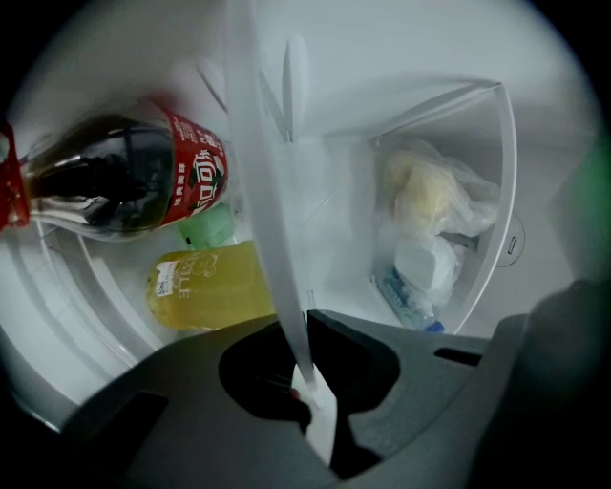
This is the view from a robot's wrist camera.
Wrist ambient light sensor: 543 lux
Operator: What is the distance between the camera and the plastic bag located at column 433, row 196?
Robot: around 17.0 cm
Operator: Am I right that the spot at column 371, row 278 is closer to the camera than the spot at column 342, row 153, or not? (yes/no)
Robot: no
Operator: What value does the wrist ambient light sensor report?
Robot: The wrist ambient light sensor reports 543 lux.
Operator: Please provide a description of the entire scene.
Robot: A dark gripper reaches into what appears to be an open refrigerator with a white interior. On the left are a bottle of dark liquid with a red label and a bottle of yellow liquid. On the right, a bin holds items in translucent plastic bags and a clear bottle with a blue cap.
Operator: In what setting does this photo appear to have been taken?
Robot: Inside a refrigerator
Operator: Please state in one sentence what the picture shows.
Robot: The picture shows a gripper inside what appears to be a refrigerator, with bottled drinks on the left and bagged items in a bin on the right.
